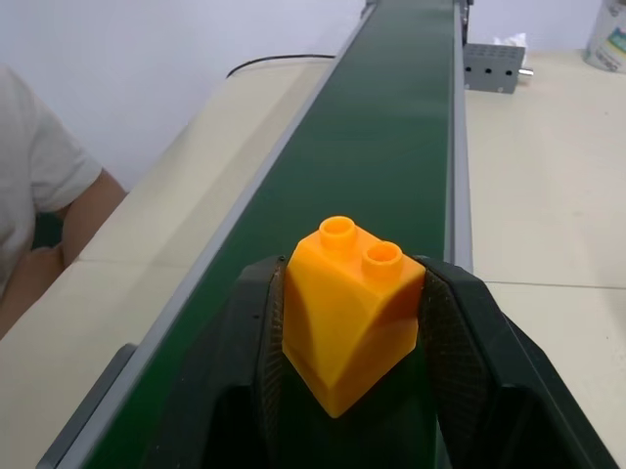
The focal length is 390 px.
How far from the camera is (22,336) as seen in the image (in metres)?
0.213

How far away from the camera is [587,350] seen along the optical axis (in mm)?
178

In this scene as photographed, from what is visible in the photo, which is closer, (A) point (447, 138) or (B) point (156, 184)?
(A) point (447, 138)

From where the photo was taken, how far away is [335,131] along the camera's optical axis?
0.184 meters

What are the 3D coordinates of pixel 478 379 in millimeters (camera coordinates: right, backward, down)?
(27, -63, 23)

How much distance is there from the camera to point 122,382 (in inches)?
3.97

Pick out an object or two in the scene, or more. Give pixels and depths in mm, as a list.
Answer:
- block [349, 311]: 85 mm

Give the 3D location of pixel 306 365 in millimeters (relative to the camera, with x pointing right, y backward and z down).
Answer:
(-1, -96, 32)

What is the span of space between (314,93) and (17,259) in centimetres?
48.2

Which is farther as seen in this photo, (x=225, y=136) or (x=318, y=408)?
(x=225, y=136)

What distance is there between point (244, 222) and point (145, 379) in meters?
0.063

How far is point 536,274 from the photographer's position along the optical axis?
0.215m

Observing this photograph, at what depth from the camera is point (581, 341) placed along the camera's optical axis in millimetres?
182

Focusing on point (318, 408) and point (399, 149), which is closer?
point (318, 408)

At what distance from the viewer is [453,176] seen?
15.0cm

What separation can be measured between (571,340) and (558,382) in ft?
0.492

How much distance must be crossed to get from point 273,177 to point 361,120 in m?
0.061

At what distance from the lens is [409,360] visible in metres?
0.098
